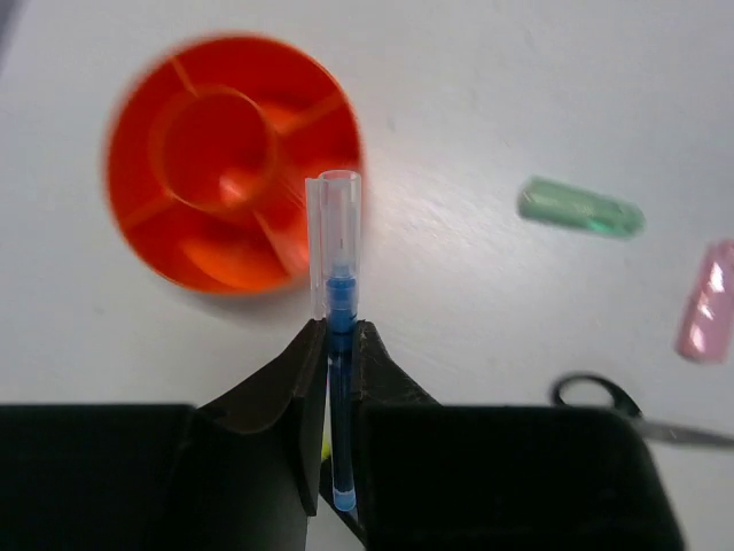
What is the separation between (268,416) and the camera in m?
0.073

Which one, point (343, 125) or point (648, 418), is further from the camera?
point (648, 418)

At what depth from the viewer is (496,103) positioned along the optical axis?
0.334m

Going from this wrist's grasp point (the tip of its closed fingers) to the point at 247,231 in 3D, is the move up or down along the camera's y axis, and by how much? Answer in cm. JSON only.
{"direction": "up", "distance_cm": 5.1}

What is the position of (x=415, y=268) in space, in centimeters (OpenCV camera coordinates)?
(4.3, -0.9, 33.4)

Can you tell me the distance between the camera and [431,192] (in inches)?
13.18

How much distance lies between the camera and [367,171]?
0.338 metres

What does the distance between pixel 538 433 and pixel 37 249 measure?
1.390ft

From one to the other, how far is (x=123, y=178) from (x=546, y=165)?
0.286 metres

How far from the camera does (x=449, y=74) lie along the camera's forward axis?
337mm

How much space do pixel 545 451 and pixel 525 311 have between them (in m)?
0.314

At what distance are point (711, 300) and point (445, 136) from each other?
219mm

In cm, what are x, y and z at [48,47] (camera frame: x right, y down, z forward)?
(-25.2, -18.9, 36.3)

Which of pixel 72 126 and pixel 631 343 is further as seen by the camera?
pixel 72 126

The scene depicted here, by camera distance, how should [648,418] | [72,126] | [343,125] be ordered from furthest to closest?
1. [72,126]
2. [648,418]
3. [343,125]

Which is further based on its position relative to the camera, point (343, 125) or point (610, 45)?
point (610, 45)

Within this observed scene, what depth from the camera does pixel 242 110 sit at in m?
0.243

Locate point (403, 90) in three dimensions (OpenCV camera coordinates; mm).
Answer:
(34, -143, 339)

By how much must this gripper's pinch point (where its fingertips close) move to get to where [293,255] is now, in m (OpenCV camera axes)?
(-0.036, -0.032, 0.136)

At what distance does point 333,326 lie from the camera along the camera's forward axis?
0.136m

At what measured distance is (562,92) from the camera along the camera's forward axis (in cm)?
33.0

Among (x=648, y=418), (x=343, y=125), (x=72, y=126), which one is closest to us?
(x=343, y=125)

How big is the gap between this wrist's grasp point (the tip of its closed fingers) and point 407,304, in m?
0.188

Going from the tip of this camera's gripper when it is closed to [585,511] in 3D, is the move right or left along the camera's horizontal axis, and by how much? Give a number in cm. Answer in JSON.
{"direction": "right", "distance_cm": 2.0}

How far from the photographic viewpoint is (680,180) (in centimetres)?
32.2

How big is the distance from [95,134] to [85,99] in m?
0.031

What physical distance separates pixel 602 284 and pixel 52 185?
1.416 feet
